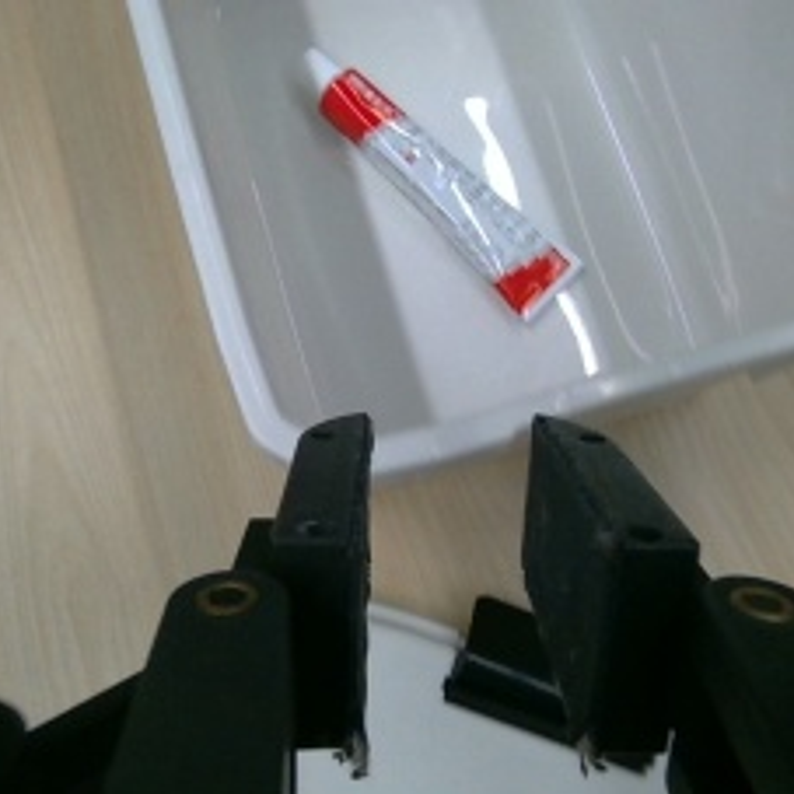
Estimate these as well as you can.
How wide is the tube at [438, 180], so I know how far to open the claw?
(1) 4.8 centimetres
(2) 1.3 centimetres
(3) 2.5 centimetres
(3) 2.5 centimetres
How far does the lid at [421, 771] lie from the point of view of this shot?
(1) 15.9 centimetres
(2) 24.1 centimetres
(2) 24.1 centimetres
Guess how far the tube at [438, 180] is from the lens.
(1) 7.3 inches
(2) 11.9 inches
(2) 11.9 inches
